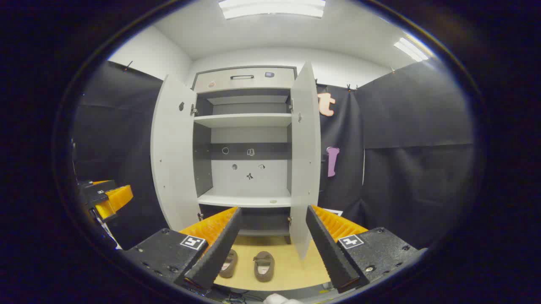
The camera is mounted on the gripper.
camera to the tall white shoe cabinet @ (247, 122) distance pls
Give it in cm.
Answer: 70.7 cm
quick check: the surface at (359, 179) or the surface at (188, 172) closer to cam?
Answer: the surface at (188, 172)
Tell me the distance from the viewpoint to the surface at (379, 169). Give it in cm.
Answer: 88.2 cm
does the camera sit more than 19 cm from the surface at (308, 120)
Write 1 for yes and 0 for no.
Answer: 1
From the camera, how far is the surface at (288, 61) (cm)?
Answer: 118.5 cm
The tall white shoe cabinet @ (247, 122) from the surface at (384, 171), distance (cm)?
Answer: 112.7 cm
